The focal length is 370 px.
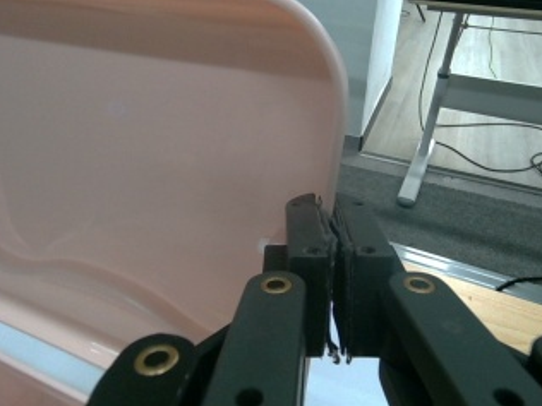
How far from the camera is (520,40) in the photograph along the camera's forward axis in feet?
8.376

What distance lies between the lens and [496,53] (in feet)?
7.758

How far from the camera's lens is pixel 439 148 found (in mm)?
1741

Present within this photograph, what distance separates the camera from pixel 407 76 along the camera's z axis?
2.376 meters

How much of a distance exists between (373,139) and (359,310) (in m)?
1.839

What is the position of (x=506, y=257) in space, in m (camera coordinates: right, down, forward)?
(0.809, 0.188, 1.227)

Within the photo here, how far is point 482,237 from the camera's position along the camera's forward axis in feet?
4.269

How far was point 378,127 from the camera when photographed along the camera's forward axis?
1912 mm

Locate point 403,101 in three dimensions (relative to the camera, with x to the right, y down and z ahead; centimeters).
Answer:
(77.1, -58.6, 211.2)

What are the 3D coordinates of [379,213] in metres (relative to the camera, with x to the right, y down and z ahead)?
(0.422, 0.040, 1.420)

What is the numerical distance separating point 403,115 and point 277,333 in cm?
213.0

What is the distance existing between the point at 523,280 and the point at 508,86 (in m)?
0.727

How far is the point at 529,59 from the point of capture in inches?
90.05

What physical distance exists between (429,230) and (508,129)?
95.0 centimetres

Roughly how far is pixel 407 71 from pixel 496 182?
1.206 metres

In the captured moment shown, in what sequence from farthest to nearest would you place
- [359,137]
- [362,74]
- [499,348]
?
[359,137], [362,74], [499,348]

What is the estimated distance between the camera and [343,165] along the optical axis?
5.480 feet

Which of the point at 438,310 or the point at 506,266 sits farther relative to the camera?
the point at 506,266

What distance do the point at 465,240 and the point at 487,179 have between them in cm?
42.5

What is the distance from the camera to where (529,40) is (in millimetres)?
2550

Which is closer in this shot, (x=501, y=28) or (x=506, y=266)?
(x=506, y=266)

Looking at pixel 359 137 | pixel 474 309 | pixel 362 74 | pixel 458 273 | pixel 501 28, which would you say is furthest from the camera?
pixel 501 28

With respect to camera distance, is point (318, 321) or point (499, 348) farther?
point (318, 321)
